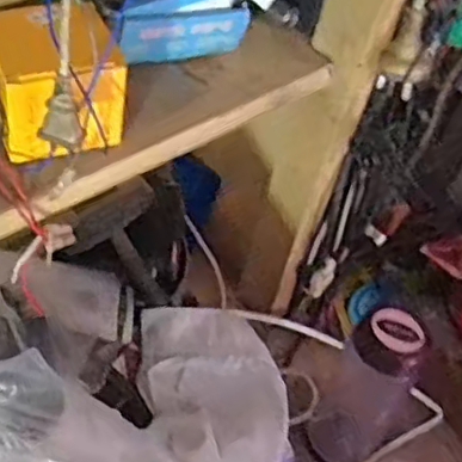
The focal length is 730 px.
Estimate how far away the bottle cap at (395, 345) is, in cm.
60.0
